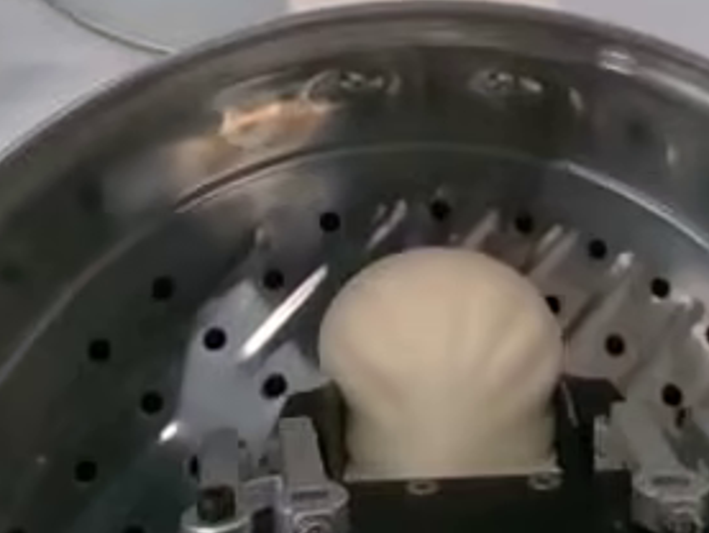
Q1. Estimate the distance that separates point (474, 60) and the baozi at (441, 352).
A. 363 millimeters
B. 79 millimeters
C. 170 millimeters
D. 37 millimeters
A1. B. 79 millimeters

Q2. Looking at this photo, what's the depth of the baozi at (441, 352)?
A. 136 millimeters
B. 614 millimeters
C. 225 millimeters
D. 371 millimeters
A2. C. 225 millimeters

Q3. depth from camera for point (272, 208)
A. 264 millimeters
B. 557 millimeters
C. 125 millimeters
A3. A. 264 millimeters

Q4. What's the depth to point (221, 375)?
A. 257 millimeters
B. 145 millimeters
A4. A. 257 millimeters

